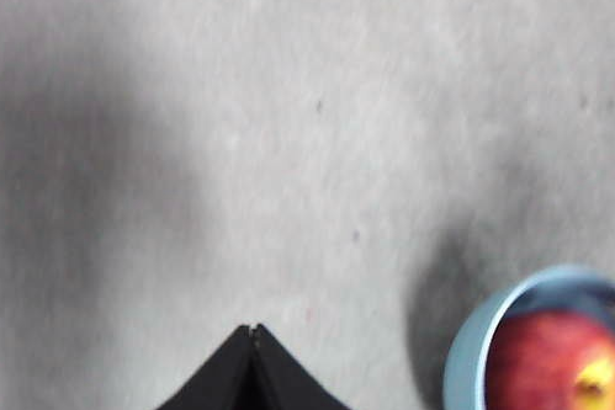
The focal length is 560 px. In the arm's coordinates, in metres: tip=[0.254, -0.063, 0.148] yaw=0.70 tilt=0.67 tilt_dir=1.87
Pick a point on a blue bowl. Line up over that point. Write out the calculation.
Blue bowl: at (557, 287)
Where the gripper would land: (163, 370)
Error right in the image ≈ 0.183 m
Error up in the image ≈ 0.038 m
Image right, in the arm's axes = (cos(yaw), sin(yaw)) = (cos(0.70), sin(0.70)) = (0.765, 0.644)
Image up, in the arm's axes = (-sin(yaw), cos(yaw)) = (-0.644, 0.765)
Move = error right × image right + error up × image up = 0.183 × (0.765, 0.644) + 0.038 × (-0.644, 0.765) = (0.116, 0.147) m
Target = tip + move = (0.254, -0.063) + (0.116, 0.147) = (0.370, 0.084) m
Length of the move = √(0.116² + 0.147²) = 0.187 m
Already lined up (within 0.02 m)? 0.187 ≥ 0.02, so no
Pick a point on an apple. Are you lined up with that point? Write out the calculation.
Apple: at (560, 379)
Where the gripper would land: (163, 370)
Error right in the image ≈ 0.166 m
Error up in the image ≈ -0.005 m
Image right, in the arm's axes = (cos(yaw), sin(yaw)) = (cos(0.70), sin(0.70)) = (0.765, 0.644)
Image up, in the arm's axes = (-sin(yaw), cos(yaw)) = (-0.644, 0.765)
Move = error right × image right + error up × image up = 0.166 × (0.765, 0.644) + (-0.005) × (-0.644, 0.765) = (0.130, 0.103) m
Target = tip + move = (0.254, -0.063) + (0.130, 0.103) = (0.384, 0.040) m
Length of the move = √(0.130² + 0.103²) = 0.166 m
Lined up (within 0.02 m)? 0.166 ≥ 0.02, so no
